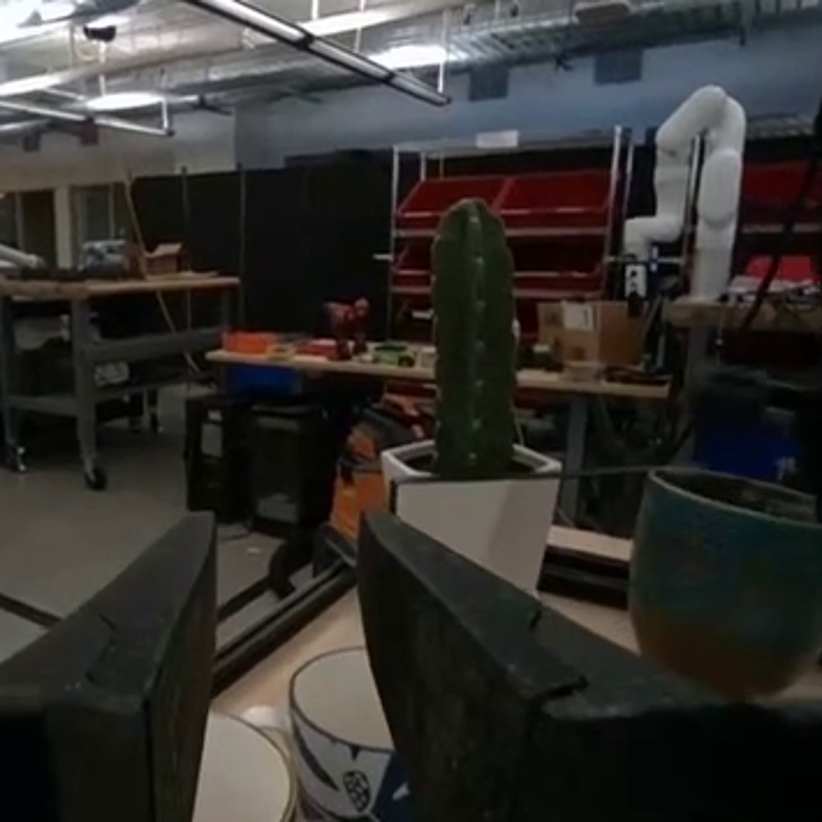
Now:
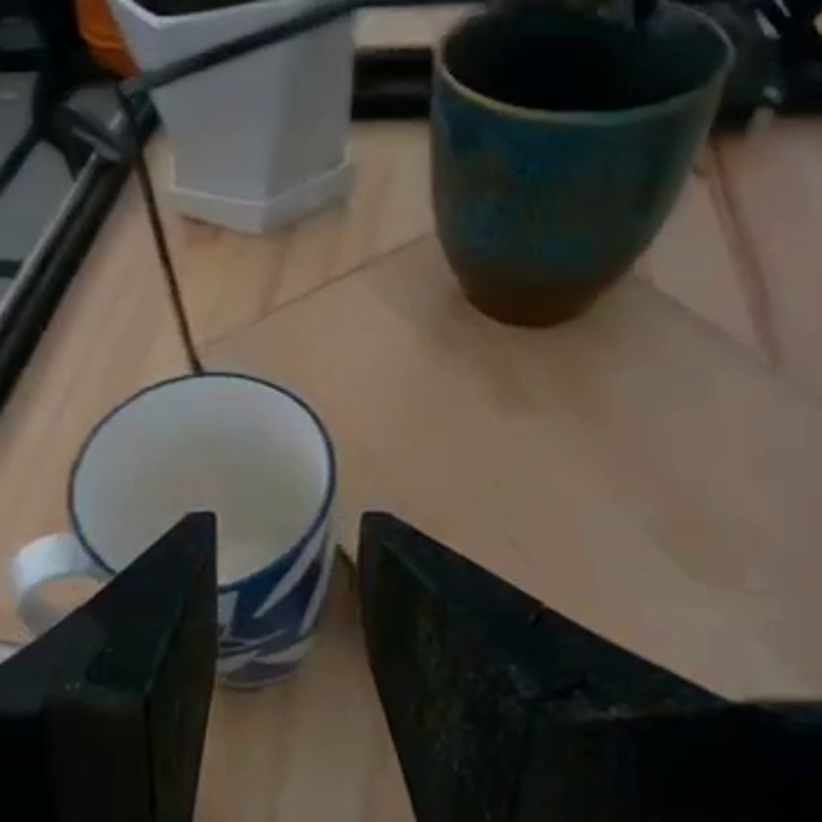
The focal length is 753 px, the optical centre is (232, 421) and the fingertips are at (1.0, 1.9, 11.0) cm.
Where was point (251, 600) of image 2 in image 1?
[393, 777]
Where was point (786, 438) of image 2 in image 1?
out of view
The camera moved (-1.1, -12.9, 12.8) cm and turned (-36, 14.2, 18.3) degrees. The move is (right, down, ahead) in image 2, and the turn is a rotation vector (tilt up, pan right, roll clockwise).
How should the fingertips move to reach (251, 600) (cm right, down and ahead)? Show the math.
Same point in image 1: (393, 777)
Lens distortion: small
With the camera's turn undone = (393, 777) rotated by (36, -14.2, -18.3) degrees = (217, 249)
Shift in y = 249 − 600 = -351 px
Pixels from centre = 249 − 421 = -172 px
Depth = (focal length × move down − pixels from centre × move ahead) / shift = (753 × (-12.9) − (-172) × 12.8) / (-351) = (-9713.7 − (-2201.6)) / (-351) = -7512.1 / (-351) = 21.4 cm
Right of the camera = (x − centre x) × depth / focal length = (251 − 232) × 21.4 / 753 = 0.5 cm
Down from the camera = (y − centre y) × depth / focal length = (600 − 421) × 21.4 / 753 = 5.1 cm
From the fingertips = (right, down, depth) − fingertips = (0.5, 5.1, 21.4) − (1.0, 1.9, 11.0) = (-0.5, 3.2, 10.4) cm
Between the fingers? no
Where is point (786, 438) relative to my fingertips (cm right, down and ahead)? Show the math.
Same point in image 1: out of view, so can't triangulate
Estimated depth ≈ 28.6 cm
Right of the camera ≈ 21.3 cm
Down from the camera ≈ 0.7 cm
From the fingertips = (right, down, depth) − fingertips = (21.3, 0.7, 28.6) − (1.0, 1.9, 11.0) = (20.3, -1.2, 17.6) cm
Between the fingers? no
